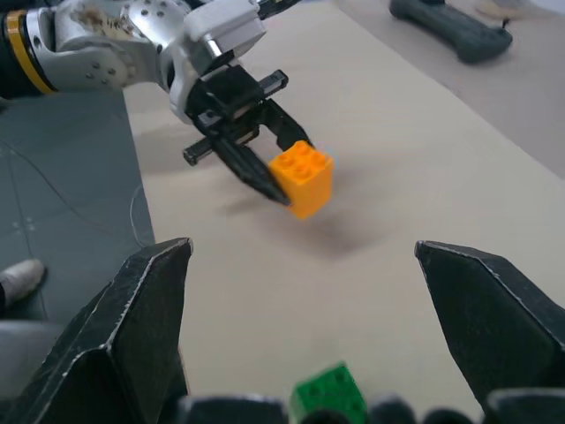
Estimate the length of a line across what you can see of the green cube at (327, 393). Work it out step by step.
Actual size ~ 3.7 cm
Edges: (292, 393), (359, 393)
Size in the image = 359 - 292 = 67 px
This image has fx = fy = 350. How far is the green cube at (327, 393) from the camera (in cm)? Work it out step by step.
Distance from the camera = focal length * actual size / size in the image = 350 * 3.7 / 67 = 19.3 cm
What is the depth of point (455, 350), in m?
0.084
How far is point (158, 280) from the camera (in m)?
0.074
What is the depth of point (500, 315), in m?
0.068
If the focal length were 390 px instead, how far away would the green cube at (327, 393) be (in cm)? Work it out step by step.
Distance from the camera = focal length * actual size / size in the image = 390 * 3.7 / 67 = 21.5 cm
